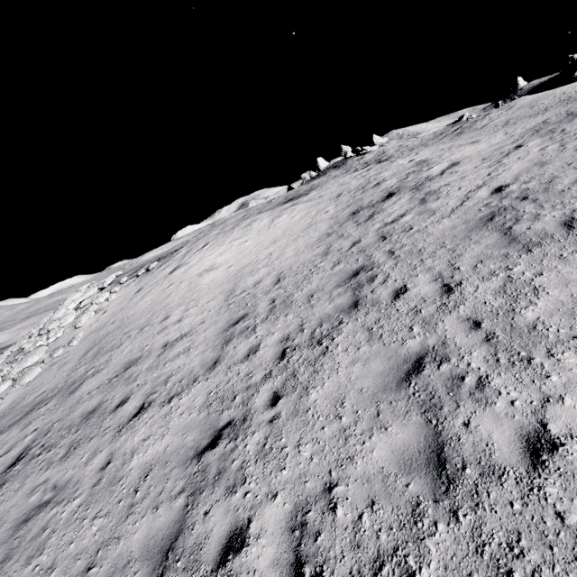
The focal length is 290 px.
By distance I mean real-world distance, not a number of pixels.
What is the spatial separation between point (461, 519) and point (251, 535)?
8.77ft

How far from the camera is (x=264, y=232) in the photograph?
16.5 m

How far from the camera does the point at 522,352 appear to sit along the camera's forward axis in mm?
4543

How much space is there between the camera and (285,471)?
14.9 feet

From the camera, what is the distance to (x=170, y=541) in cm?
439

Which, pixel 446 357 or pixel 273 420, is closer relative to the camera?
pixel 446 357

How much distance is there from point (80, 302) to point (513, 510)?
22.9m

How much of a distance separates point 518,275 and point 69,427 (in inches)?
478

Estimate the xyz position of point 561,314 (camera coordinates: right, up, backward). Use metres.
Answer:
(4.55, -0.43, -4.82)

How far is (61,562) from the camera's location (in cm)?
489

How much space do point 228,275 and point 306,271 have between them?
4178 mm

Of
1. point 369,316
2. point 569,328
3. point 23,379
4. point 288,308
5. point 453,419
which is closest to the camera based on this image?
point 453,419

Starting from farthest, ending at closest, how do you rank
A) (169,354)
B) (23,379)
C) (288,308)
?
(23,379)
(169,354)
(288,308)

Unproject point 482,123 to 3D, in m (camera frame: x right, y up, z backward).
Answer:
(17.34, 14.69, -25.75)

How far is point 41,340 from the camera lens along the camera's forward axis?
15859 millimetres

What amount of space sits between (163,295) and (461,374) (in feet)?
42.5

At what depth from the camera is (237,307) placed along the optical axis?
10297mm

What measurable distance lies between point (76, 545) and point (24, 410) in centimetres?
844

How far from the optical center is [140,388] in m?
8.49

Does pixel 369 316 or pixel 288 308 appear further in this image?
pixel 288 308

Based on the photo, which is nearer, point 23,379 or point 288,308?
point 288,308

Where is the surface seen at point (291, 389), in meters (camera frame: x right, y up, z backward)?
(0.07, -2.09, -5.98)

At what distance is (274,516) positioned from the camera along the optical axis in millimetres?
4062
